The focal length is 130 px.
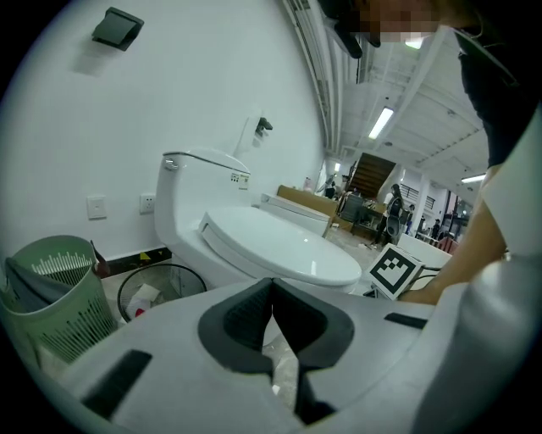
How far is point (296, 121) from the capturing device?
158.4 cm

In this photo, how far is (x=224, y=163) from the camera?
0.48 meters

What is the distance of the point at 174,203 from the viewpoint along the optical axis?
0.32m

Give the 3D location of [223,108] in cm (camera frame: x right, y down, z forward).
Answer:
(-30.8, -69.8, 64.6)

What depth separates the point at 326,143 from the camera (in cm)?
371.8

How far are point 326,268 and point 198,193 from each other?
17.07 inches

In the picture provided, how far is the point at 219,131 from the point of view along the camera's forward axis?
70.8cm

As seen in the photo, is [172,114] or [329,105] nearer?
[172,114]

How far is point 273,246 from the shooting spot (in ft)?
0.90

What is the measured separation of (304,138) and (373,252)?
2715mm

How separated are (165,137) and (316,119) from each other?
2948 millimetres

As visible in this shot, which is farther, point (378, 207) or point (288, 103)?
point (378, 207)

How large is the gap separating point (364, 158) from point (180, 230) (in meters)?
5.49

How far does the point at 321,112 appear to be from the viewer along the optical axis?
2217 millimetres

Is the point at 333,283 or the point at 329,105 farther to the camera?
the point at 329,105

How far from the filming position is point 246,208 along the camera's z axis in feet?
1.66

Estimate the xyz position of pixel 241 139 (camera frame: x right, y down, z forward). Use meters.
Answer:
(-0.229, -0.607, 0.891)

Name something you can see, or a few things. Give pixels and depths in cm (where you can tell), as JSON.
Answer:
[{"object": "toilet", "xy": [271, 247], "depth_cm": 26.9}, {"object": "basket", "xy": [51, 297]}]
